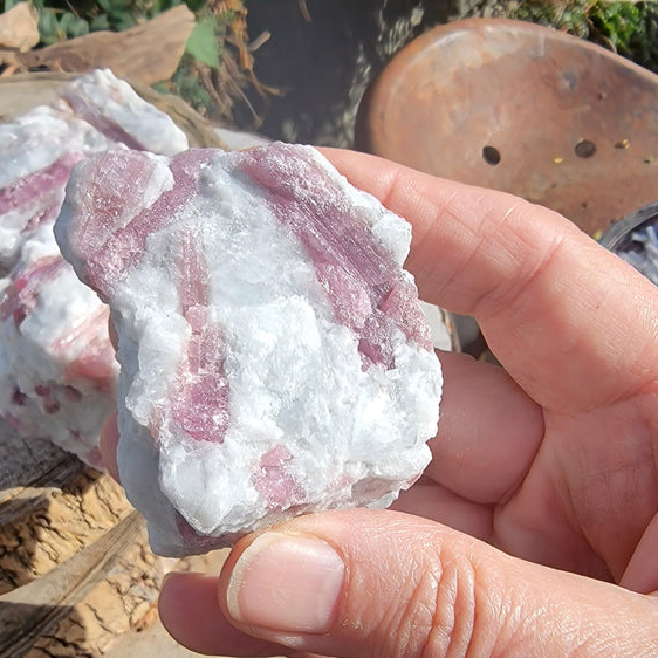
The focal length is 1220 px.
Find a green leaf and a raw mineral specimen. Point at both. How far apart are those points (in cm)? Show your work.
Green leaf: at (204, 43), depth ≈ 49.1 cm
Raw mineral specimen: at (252, 337), depth ≈ 18.3 cm
Difference in the image plane ≈ 14.1 cm
Depth difference = 49.1 - 18.3 = 30.8 cm
Total distance = √(difference in the image plane² + depth difference²) = √(14.1² + 30.8²) = 33.9 cm
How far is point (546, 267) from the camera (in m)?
0.235
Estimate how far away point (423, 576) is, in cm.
18.4
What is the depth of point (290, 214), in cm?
19.1
